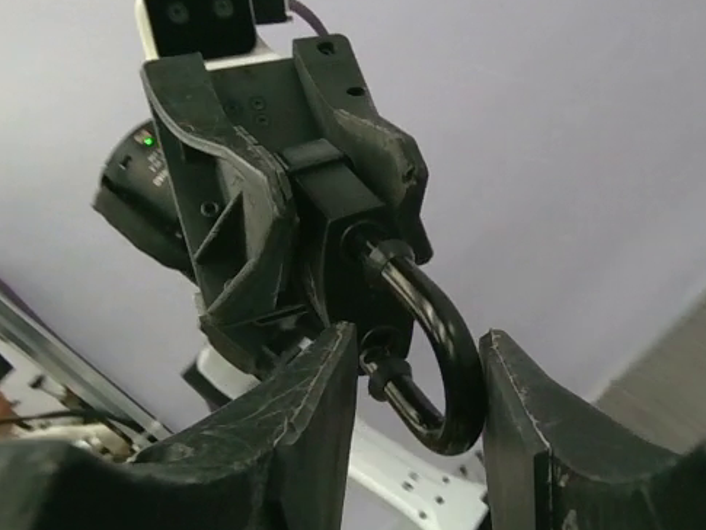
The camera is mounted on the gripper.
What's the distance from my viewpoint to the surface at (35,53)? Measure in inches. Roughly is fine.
27 in

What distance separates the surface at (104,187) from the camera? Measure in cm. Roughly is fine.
33 cm

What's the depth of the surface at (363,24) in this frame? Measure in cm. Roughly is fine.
70 cm

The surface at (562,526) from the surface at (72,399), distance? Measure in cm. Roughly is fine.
78 cm

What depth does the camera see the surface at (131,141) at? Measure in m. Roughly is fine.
0.32 m

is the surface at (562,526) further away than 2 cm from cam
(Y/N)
Y

